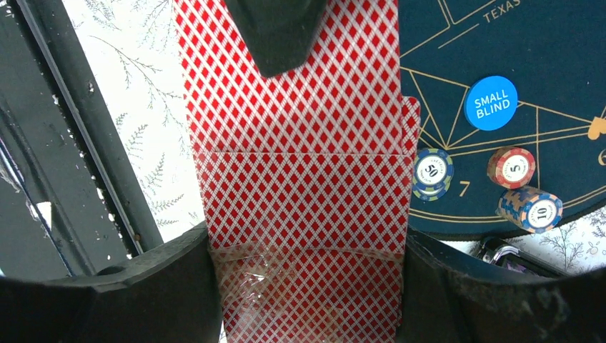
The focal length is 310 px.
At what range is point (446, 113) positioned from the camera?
0.958 ft

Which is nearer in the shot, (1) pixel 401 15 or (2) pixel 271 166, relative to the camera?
(2) pixel 271 166

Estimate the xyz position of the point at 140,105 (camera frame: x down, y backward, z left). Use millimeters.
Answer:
(-62, -275, 148)

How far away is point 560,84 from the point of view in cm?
29.3

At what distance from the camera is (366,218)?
0.09 meters

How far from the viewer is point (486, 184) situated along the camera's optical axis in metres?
0.31

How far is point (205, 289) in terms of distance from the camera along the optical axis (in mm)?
98

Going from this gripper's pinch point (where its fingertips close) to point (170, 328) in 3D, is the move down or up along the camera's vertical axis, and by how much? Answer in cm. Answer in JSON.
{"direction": "down", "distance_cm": 1.8}

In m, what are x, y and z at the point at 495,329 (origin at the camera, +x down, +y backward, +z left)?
(0.027, -0.054, -0.034)

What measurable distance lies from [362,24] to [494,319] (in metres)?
0.07

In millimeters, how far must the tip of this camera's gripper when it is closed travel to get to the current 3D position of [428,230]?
219

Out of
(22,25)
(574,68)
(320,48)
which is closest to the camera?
(320,48)

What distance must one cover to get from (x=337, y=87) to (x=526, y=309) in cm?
6.5

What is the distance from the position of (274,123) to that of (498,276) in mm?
67

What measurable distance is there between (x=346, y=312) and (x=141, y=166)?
256 mm

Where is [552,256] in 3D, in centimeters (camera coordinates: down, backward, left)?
(9.2, -34.7, -27.9)

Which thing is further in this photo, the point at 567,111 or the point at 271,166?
the point at 567,111

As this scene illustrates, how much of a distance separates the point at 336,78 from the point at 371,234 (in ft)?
0.16

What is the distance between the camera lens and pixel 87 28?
25.7 cm

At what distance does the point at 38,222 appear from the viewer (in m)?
0.29

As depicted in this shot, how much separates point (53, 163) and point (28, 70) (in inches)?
3.22

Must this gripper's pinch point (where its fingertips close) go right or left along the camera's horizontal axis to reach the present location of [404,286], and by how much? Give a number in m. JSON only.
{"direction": "right", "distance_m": 0.032}

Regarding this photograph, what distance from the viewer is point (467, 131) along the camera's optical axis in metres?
0.30

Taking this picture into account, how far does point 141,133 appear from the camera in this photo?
0.28 m

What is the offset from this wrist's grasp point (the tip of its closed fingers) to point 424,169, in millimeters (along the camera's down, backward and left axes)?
(-23, -131, -109)

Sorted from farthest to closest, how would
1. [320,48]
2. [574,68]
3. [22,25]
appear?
[574,68], [22,25], [320,48]
